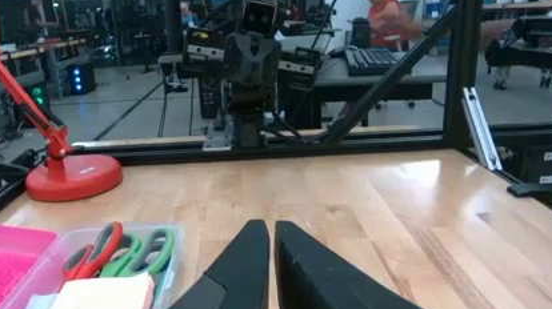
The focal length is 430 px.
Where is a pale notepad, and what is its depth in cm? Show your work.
Pixel: (103, 301)
Endpoints: (55, 300), (151, 300)
Apparent span = 151 - 55 = 96 px
Real span: about 7.6 cm
Distance from the camera = focal length * real span / apparent span = 430 * 7.6 / 96 = 34.0 cm
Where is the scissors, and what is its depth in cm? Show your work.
Pixel: (83, 267)
Endpoints: (66, 280), (122, 233)
Apparent span = sqrt((122 - 66)^2 + (280 - 233)^2) = 73 px
Real span: about 6.7 cm
Distance from the camera = focal length * real span / apparent span = 430 * 6.7 / 73 = 39.5 cm
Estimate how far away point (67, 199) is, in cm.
63.4
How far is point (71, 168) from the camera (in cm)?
69.1
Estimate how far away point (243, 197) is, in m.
0.608
